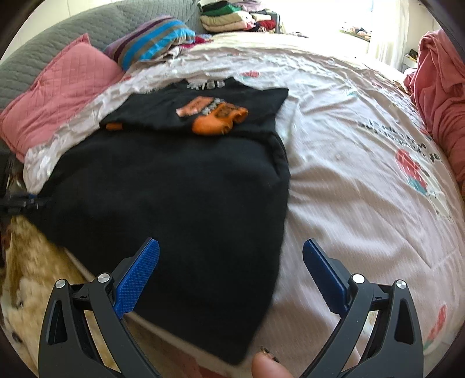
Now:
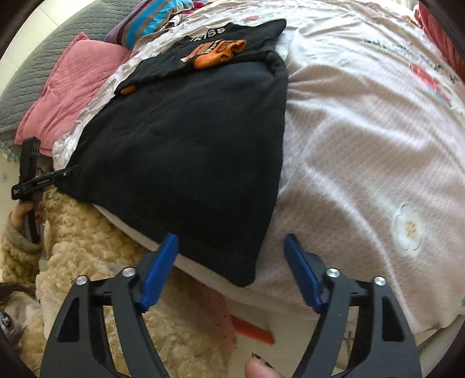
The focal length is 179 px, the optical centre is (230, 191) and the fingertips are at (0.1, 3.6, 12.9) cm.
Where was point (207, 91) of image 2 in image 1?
[204, 170]
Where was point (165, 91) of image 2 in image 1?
[156, 148]
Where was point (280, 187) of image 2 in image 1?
[275, 292]
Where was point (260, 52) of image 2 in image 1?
[262, 132]
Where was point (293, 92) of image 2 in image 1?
[292, 195]
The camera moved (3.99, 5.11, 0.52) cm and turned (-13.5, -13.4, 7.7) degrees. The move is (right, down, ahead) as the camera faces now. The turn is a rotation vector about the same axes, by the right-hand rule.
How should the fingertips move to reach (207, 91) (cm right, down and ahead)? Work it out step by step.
Match in image 1: (204, 170)
Lens distortion: too large to triangulate
Estimated depth ~ 18.8 cm
Right of the camera ~ -2.8 cm
Down from the camera ~ -11.9 cm
Offset = (right, down, depth) - fingertips = (-2.8, -11.9, 18.8) - (0.1, 3.6, 12.9) = (-2.9, -15.5, 5.9) cm
If I closed now, would that point be between the fingertips? no
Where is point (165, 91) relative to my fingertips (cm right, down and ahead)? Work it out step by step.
Match in image 1: (156, 148)
Lens distortion: too large to triangulate
Estimated depth ~ 23.7 cm
Right of the camera ~ -10.4 cm
Down from the camera ~ -15.8 cm
Offset = (right, down, depth) - fingertips = (-10.4, -15.8, 23.7) - (0.1, 3.6, 12.9) = (-10.5, -19.4, 10.8) cm
If I closed now, would that point be between the fingertips? no
